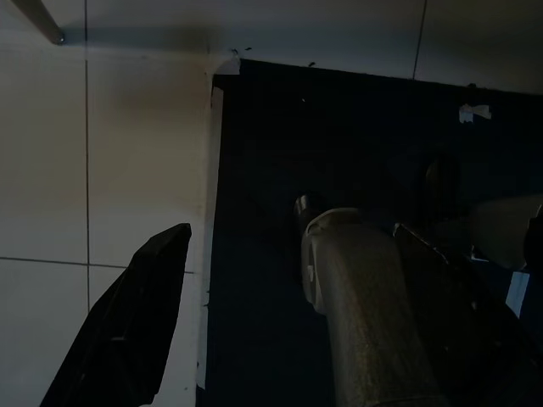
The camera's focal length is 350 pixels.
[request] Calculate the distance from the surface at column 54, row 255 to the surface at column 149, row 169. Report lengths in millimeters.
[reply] 266 mm
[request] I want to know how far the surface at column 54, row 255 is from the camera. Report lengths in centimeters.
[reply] The camera is 68.0 cm from the surface at column 54, row 255.
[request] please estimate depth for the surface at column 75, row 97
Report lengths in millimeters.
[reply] Roughly 617 mm from the viewpoint.
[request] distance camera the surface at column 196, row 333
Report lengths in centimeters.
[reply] I'd say 69.6 cm.
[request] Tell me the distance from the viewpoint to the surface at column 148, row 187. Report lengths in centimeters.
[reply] 64.8 cm or so.
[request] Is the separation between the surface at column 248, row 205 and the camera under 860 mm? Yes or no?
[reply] Yes.
